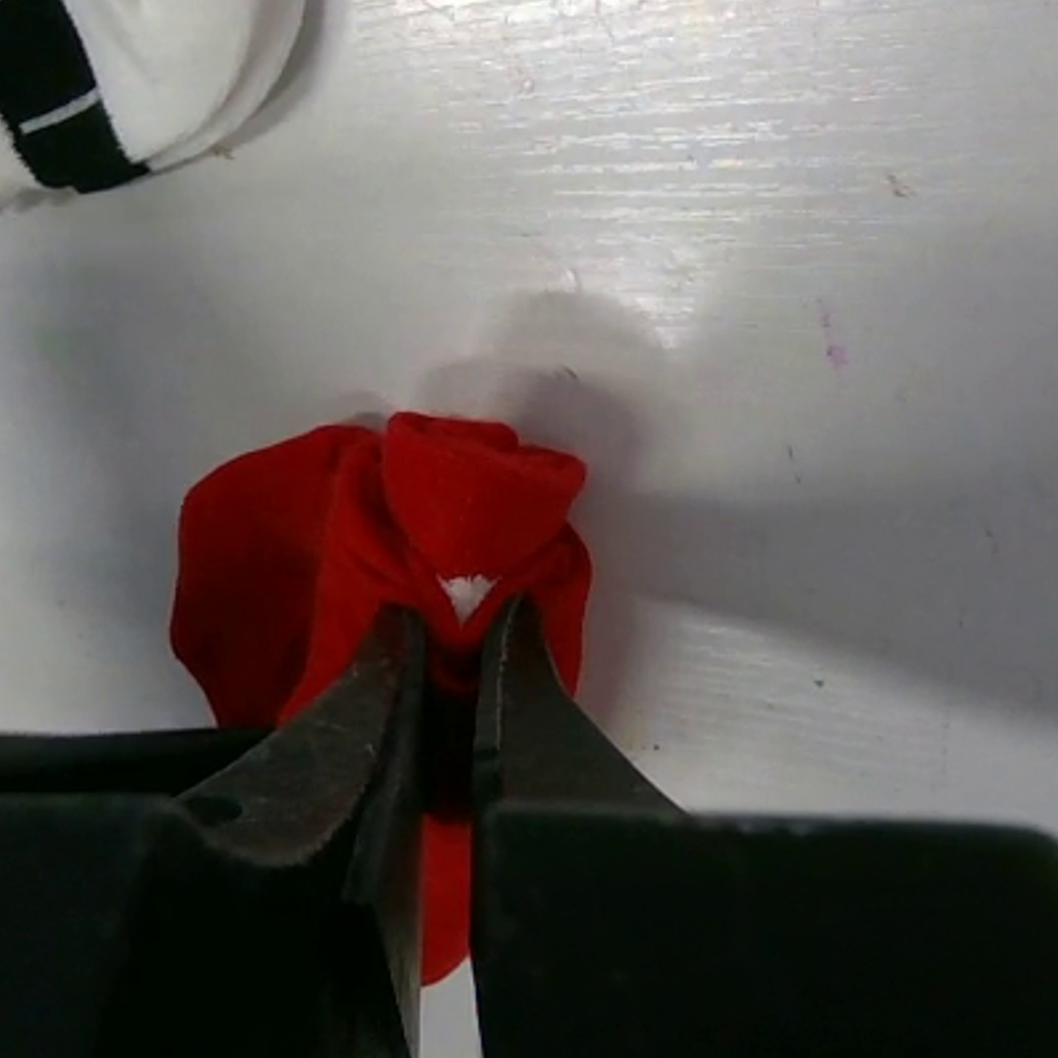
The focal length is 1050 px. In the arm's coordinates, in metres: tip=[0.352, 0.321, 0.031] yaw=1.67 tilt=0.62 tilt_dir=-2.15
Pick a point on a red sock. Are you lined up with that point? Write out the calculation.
Red sock: at (437, 519)
Going straight down, the gripper lands at: (530, 554)
Offset right in the image ≈ -0.002 m
Offset up in the image ≈ 0.017 m
Image right, in the arm's axes = (cos(yaw), sin(yaw)) = (cos(1.67), sin(1.67)) = (-0.099, 0.995)
Image up, in the arm's axes = (-sin(yaw), cos(yaw)) = (-0.995, -0.099)
Move = offset right × image right + offset up × image up = -0.002 × (-0.099, 0.995) + 0.017 × (-0.995, -0.099) = (-0.017, -0.004) m
Target = tip + move = (0.352, 0.321) + (-0.017, -0.004) = (0.335, 0.317) m
Distance to move = √((-0.017)² + (-0.004)²) = 0.017 m
Lined up (within 0.02 m)? 0.017 < 0.02, so yes
